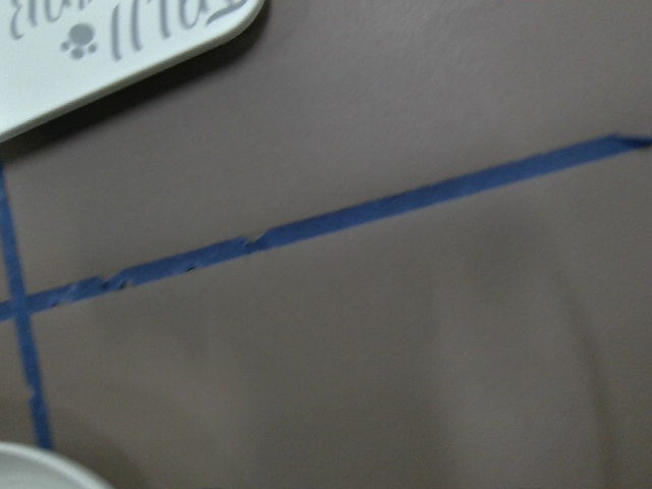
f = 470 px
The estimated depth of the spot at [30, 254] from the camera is 10 inches.
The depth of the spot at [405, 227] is 9 inches.
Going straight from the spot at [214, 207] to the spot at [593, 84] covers 7 inches.
